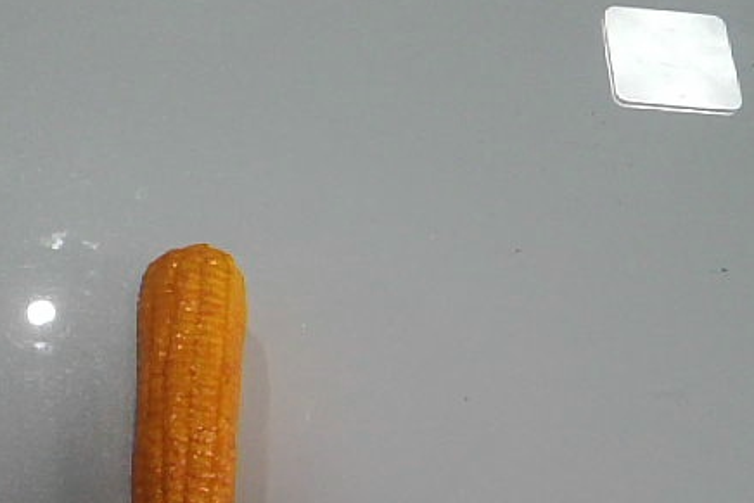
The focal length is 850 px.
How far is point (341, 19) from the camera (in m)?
0.477
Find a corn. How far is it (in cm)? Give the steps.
Position in the image: (192, 287)
Edge pixels: (137, 412), (238, 417)
Apparent size = sqrt((238 - 137)^2 + (417 - 412)^2) = 101 px
True size: about 3.8 cm
Depth = focal length * true size / apparent size = 850 * 3.8 / 101 = 32.0 cm
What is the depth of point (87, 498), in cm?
34.2
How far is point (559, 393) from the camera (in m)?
0.377
